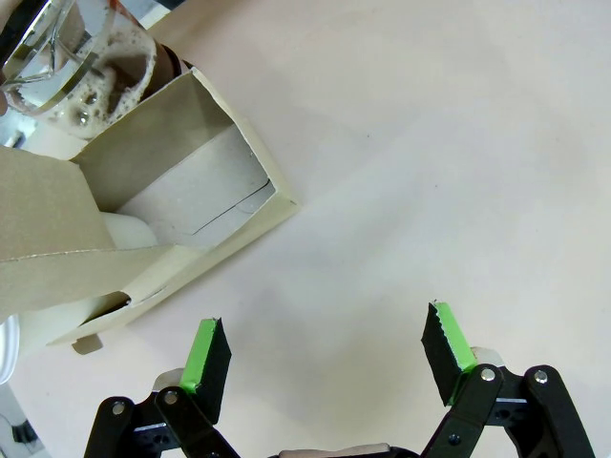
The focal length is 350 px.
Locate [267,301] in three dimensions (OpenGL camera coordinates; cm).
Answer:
(-2.7, -4.8, -24.6)

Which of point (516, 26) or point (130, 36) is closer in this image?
point (130, 36)

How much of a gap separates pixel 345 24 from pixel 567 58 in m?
0.206

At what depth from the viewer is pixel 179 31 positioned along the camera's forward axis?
0.270 metres

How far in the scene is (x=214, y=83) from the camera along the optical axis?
26.2 centimetres

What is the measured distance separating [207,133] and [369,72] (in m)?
0.132

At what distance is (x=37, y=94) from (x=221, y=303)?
19.1 centimetres

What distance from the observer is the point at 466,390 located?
3.10 inches

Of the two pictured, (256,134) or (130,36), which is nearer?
(130,36)

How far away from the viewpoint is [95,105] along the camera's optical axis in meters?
0.171

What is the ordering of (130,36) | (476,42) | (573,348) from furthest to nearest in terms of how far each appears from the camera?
(476,42) → (573,348) → (130,36)

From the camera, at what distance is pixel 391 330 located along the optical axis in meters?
0.232

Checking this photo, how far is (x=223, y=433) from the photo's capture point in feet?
0.812

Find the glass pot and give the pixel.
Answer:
[81, 57]

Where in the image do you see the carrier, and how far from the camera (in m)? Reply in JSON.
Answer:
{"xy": [192, 204], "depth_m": 0.258}

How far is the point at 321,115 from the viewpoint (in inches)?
9.75

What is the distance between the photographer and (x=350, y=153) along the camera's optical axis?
0.243 m

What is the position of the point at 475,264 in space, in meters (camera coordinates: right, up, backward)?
(0.121, -0.022, -0.226)

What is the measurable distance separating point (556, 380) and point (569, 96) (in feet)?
0.862
